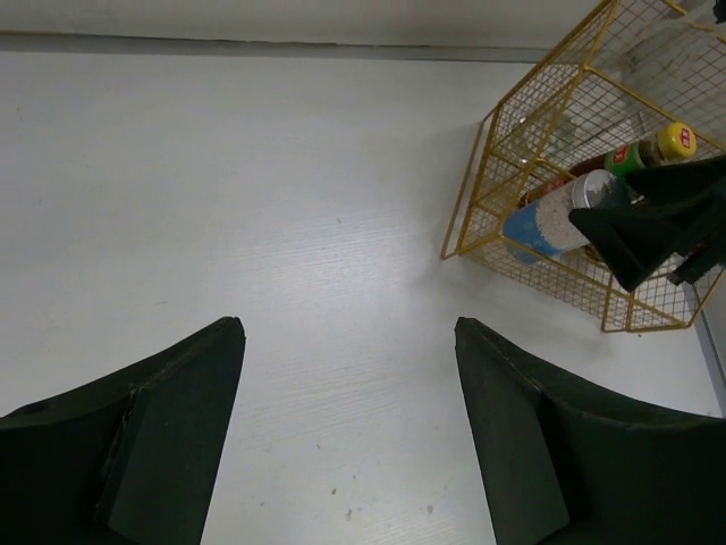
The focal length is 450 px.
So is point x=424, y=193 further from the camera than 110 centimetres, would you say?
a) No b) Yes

a) No

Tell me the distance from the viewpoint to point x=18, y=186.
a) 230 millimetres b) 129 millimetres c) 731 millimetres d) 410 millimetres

d) 410 millimetres

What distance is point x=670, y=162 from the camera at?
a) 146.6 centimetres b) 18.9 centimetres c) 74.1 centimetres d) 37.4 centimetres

d) 37.4 centimetres

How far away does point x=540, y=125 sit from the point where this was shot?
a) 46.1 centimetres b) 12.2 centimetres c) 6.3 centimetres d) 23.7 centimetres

a) 46.1 centimetres

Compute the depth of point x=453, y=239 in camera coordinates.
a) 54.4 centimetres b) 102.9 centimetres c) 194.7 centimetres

a) 54.4 centimetres

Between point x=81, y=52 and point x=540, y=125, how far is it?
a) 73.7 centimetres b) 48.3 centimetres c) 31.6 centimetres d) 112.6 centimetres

b) 48.3 centimetres

